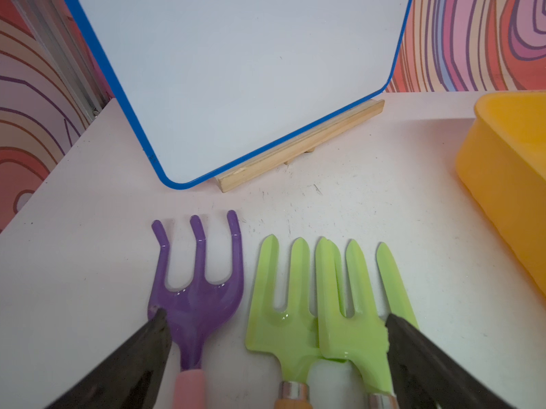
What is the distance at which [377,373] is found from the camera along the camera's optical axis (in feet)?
0.459

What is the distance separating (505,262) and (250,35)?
272 mm

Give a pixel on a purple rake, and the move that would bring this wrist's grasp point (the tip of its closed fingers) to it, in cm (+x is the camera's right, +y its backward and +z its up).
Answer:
(196, 304), offset (-5.7, -7.5, -2.0)

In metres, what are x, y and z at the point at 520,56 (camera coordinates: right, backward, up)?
(0.425, -0.387, 0.239)

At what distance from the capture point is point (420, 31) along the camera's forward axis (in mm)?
356

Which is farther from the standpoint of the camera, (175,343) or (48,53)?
(48,53)

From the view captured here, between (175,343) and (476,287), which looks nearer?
(175,343)

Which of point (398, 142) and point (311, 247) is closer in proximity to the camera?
point (311, 247)

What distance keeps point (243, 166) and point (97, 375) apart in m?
0.168

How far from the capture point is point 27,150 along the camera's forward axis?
11.94 inches

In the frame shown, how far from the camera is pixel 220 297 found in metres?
0.173

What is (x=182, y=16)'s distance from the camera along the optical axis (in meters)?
0.134

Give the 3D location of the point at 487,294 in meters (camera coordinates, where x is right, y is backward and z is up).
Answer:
(0.169, -0.180, -0.067)

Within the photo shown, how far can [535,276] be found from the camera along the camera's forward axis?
0.180 meters

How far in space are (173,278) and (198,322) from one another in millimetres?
45

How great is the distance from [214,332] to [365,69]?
28.5 cm

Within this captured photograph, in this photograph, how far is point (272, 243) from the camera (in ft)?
0.672

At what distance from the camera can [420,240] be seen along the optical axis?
0.210m
